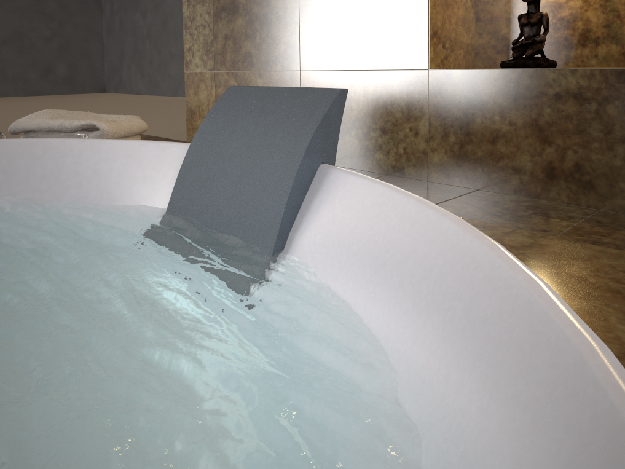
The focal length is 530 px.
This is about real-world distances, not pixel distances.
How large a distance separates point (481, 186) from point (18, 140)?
4.07 ft

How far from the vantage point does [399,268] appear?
600 millimetres

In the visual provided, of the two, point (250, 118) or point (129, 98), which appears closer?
point (250, 118)

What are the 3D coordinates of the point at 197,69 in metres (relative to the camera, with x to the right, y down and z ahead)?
(-0.56, -0.79, 2.49)

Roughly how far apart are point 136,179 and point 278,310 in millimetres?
617

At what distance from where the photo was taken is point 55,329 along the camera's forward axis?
2.02 ft

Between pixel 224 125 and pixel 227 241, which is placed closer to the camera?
pixel 227 241

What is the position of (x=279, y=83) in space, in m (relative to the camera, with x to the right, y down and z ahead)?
(-0.14, -0.61, 2.10)

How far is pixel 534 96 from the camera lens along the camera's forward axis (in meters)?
1.39

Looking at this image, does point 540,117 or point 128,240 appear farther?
point 540,117

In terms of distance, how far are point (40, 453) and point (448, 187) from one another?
1.37 meters

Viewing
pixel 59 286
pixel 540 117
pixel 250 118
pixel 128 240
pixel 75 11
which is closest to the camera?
pixel 59 286

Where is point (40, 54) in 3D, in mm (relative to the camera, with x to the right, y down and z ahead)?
(-4168, -2703, 7737)

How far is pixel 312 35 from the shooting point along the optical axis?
6.25 feet

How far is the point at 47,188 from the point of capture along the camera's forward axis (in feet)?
3.90

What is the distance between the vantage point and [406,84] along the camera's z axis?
1.66m

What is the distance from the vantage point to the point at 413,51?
1615 millimetres

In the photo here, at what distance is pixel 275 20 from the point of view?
203cm

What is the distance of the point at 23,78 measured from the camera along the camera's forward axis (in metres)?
7.67

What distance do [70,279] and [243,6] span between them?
172 cm

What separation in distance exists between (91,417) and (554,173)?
129 centimetres

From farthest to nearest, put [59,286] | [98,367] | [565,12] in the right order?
[565,12] → [59,286] → [98,367]

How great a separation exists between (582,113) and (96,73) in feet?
28.1
